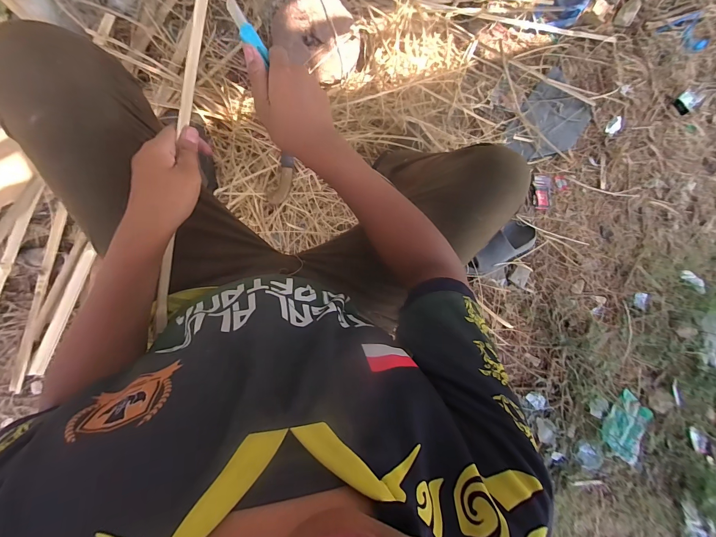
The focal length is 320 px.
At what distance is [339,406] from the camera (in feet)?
0.71

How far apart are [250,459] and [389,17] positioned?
3.405ft

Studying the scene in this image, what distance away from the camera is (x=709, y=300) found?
92.1cm

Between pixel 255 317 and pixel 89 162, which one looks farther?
pixel 89 162

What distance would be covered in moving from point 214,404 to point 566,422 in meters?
0.97

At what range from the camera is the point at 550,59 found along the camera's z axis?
0.97m

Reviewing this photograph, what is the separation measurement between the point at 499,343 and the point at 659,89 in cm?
96.1

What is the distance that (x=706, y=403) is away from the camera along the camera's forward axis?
0.89 m

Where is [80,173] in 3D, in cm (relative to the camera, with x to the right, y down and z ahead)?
(-32.0, -10.9, 36.4)

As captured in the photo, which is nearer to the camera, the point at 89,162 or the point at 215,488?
the point at 215,488

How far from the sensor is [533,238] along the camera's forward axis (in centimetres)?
90.1

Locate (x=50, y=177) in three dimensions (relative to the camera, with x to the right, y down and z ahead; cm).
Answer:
(-34.9, -10.3, 35.8)

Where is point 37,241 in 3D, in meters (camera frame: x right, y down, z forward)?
(-0.744, -0.062, 0.734)

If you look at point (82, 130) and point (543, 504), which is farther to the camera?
point (82, 130)

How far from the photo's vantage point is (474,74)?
923 mm

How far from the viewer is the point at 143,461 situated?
0.607 feet

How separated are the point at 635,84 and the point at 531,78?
35.7 cm

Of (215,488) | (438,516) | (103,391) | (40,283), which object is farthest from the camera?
(40,283)

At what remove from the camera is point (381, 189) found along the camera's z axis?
0.40 meters

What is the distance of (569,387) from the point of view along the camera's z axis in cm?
85.6

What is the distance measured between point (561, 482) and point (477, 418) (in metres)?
0.85

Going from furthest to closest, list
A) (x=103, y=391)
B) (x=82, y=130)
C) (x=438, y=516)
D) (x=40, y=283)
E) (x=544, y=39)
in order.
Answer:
(x=544, y=39) > (x=40, y=283) > (x=82, y=130) > (x=103, y=391) > (x=438, y=516)

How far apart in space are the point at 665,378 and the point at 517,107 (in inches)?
34.71
